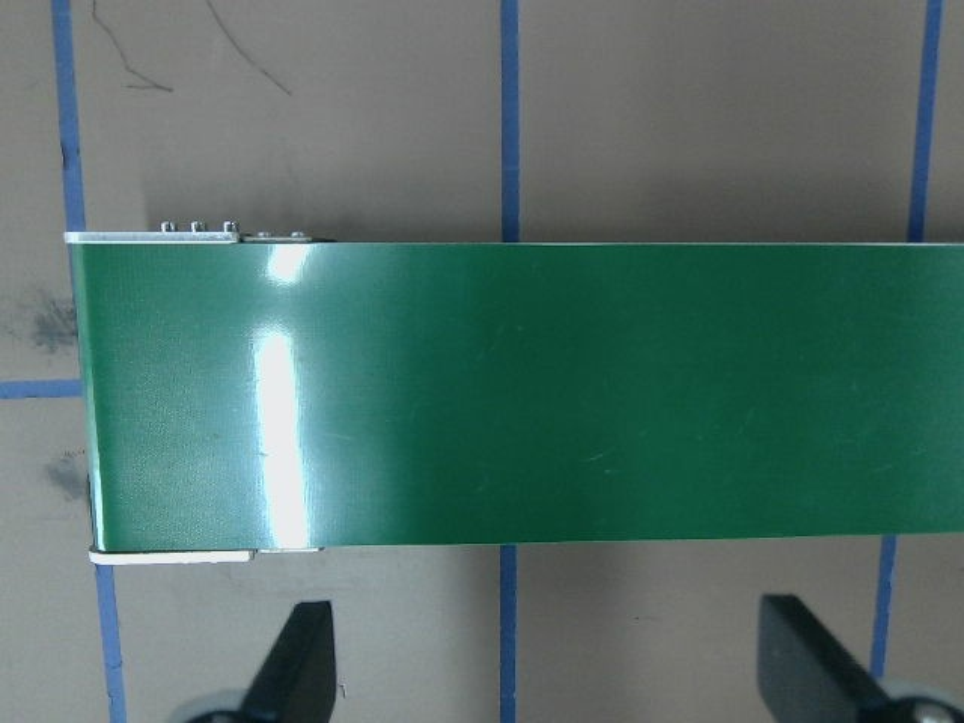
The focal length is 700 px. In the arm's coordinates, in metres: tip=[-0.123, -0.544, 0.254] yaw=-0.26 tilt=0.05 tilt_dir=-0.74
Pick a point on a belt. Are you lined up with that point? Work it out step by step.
Belt: at (527, 393)
Going straight down, the gripper lands at: (494, 430)
Error right in the image: about 0.017 m
Error up in the image: about 0.019 m
Image right, in the arm's axes = (cos(yaw), sin(yaw)) = (cos(-0.26), sin(-0.26)) = (0.966, -0.257)
Image up, in the arm's axes = (-sin(yaw), cos(yaw)) = (0.257, 0.966)
Move = error right * image right + error up * image up = 0.017 * (0.966, -0.257) + 0.019 * (0.257, 0.966) = (0.021, 0.014) m
Target = tip + move = (-0.123, -0.544) + (0.021, 0.014) = (-0.102, -0.530) m
Distance to move = sqrt(0.021^2 + 0.014^2) = 0.025 m
Lined up (within 0.02 m)? 0.025 >= 0.02, so no
